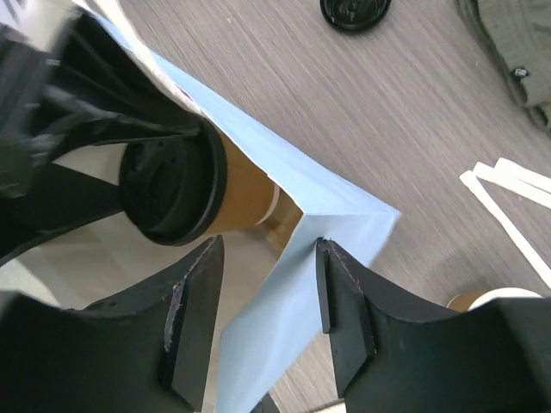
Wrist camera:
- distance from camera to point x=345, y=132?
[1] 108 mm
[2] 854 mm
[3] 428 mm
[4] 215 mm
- 3
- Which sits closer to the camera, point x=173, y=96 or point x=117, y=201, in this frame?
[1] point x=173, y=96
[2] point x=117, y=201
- 1
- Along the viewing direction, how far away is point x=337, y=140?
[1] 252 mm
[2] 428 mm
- 2
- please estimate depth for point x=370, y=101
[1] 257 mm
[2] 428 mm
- 2
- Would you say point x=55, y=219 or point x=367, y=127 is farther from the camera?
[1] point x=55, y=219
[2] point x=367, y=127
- 2
